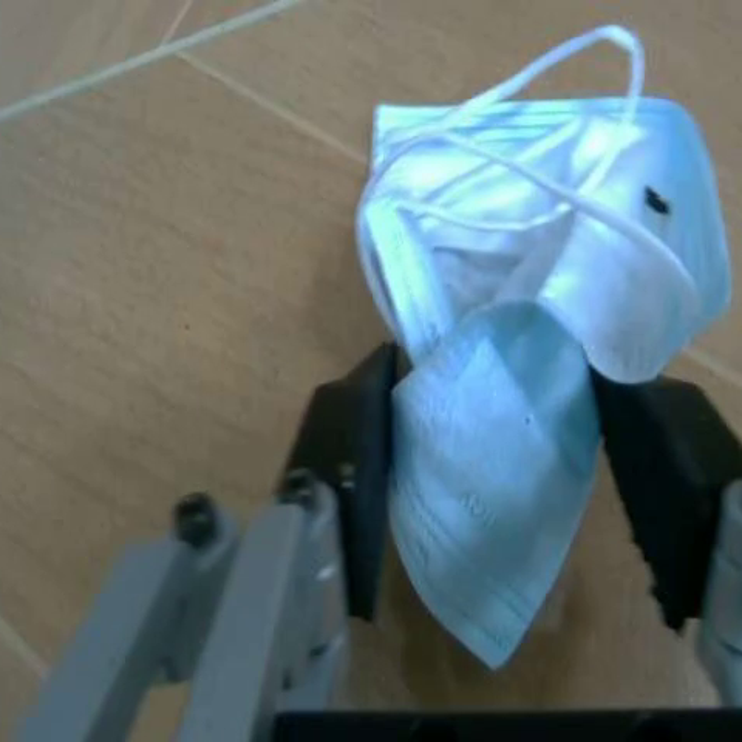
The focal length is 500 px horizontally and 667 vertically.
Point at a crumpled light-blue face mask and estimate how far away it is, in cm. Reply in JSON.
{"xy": [524, 262], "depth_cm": 13.4}
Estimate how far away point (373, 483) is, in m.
0.099
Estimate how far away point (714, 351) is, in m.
0.151
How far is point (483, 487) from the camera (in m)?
0.113
